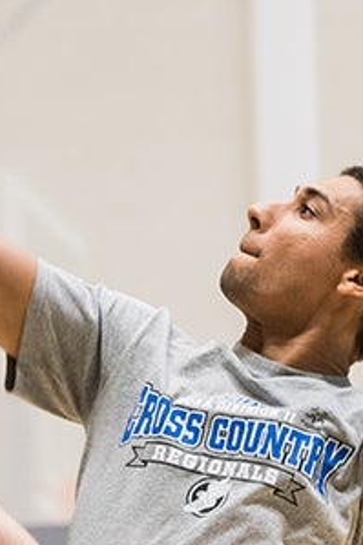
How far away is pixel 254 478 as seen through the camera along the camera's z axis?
5895 mm

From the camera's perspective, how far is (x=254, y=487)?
588cm

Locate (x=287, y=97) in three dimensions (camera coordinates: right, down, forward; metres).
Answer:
(0.29, -0.47, 11.32)

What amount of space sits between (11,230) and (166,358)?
16.2 feet

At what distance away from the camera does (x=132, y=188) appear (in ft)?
37.3

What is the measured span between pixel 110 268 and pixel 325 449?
5.24 meters

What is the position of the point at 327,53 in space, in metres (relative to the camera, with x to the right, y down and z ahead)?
(0.40, -0.60, 11.42)

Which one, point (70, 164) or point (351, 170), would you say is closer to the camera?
point (351, 170)

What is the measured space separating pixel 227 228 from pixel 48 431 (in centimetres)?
75

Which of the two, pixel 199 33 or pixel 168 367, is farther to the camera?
pixel 199 33

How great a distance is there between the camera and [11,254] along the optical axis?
6.33 metres

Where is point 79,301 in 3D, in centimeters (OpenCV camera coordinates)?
(-15, 4, 633)

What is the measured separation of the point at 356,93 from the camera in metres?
11.4

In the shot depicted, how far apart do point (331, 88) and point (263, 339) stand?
4963 millimetres

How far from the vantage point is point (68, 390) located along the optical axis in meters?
6.38

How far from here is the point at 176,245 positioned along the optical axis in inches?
444

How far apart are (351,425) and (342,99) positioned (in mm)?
5312

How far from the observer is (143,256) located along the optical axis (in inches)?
444

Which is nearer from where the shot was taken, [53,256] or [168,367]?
[168,367]

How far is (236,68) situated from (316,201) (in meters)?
4.90

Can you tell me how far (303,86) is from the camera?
1133 centimetres
